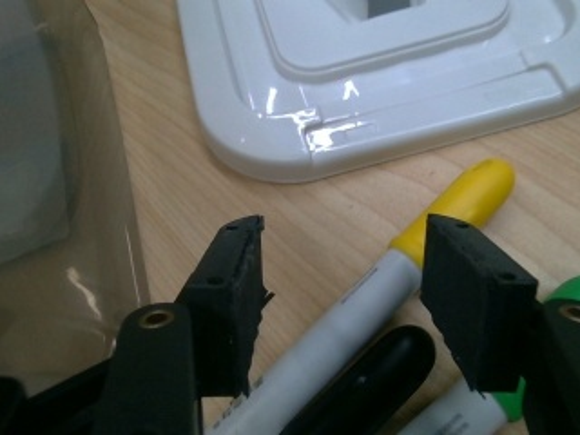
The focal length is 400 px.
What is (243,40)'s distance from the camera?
0.17m

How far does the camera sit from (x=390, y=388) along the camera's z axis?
0.11m

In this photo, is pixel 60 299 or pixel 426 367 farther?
pixel 60 299

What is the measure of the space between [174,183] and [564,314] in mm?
134

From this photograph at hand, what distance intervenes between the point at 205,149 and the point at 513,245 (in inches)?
4.70

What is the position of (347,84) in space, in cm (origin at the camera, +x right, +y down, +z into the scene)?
(2.3, -5.2, 15.3)

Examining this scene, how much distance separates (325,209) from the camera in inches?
5.59

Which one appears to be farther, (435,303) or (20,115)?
(20,115)

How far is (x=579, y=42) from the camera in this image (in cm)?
14.2

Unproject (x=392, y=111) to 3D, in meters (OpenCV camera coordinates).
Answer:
(0.039, -0.040, 0.146)

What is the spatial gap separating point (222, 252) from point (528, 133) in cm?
12.4

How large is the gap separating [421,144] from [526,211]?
0.04 meters

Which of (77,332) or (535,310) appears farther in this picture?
(77,332)

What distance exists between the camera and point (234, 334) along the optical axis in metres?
0.07

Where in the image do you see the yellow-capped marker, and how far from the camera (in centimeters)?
[463,202], 12.3 centimeters

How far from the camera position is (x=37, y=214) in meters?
0.16

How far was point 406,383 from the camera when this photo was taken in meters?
0.11

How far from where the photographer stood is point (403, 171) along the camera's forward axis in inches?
5.63
